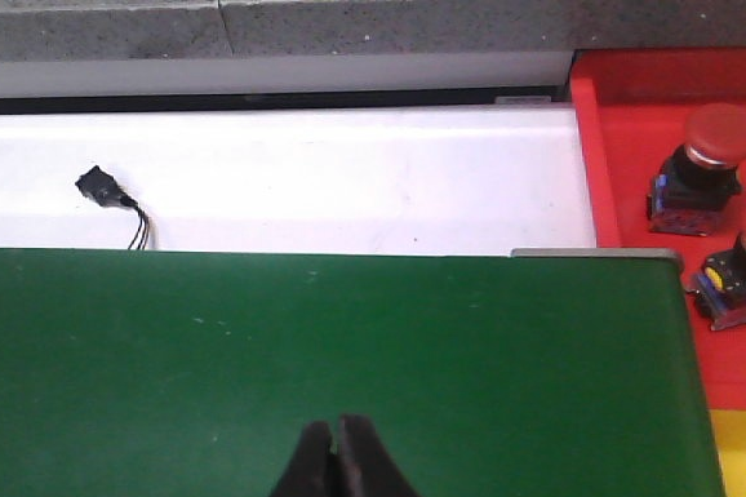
**How far off is the red button near (716, 125) from the fingertips in each gripper direction? Measure in cm. Use a full sentence.**
The move that takes the tool tip to the red button near (716, 125), in its own frame, is 19.1 cm to the right, 3.9 cm up and 22.6 cm forward.

